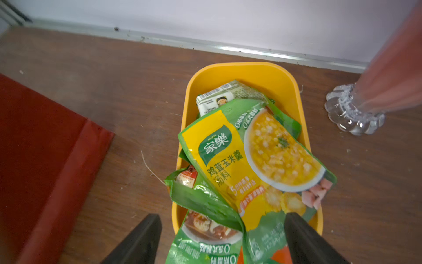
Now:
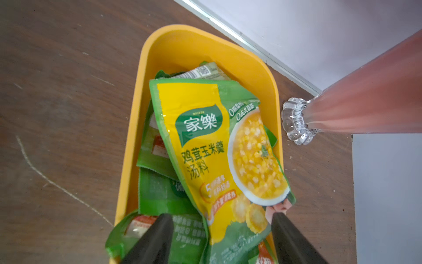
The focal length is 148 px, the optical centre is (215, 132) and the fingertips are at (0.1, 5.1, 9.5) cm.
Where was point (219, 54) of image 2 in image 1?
[239, 73]
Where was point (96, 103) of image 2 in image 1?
[171, 127]
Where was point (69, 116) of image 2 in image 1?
[160, 137]
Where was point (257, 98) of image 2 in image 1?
[262, 101]
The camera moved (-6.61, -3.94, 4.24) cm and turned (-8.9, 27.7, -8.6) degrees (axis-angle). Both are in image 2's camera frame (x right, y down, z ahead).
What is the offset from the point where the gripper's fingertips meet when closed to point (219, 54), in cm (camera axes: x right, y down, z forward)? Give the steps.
Same point in image 1: (239, 73)
Lens distortion: small
With the camera's turn undone = (239, 73) rotated by (8.9, -27.7, 8.6) degrees = (176, 41)
Disparity in x = 176 - 219 = -43 px
Pixels from centre = 176 - 215 = -39 px
Depth = (focal length · move right - pixels from centre · move ahead) / disparity = (148 · (-6.61) - (-39) · 4.24) / (-43) = (-978.28 - (-165.36)) / (-43) = -812.92 / (-43) = 18.9 cm
Right of the camera ≈ 0.5 cm
Down from the camera ≈ -9.2 cm
Offset = (right, down, depth) - fingertips = (0.5, -9.2, 18.9) - (0.1, 5.1, 9.5) = (0.4, -14.3, 9.4) cm
Between the fingers? no
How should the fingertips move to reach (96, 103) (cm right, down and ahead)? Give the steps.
Same point in image 1: (171, 127)
Lens distortion: small, but non-square pixels can throw off triangulation
Estimated depth ≈ 17.0 cm
Right of the camera ≈ -13.8 cm
Down from the camera ≈ -3.1 cm
Offset = (right, down, depth) - fingertips = (-13.8, -3.1, 17.0) - (0.1, 5.1, 9.5) = (-13.9, -8.2, 7.5) cm
Between the fingers? no
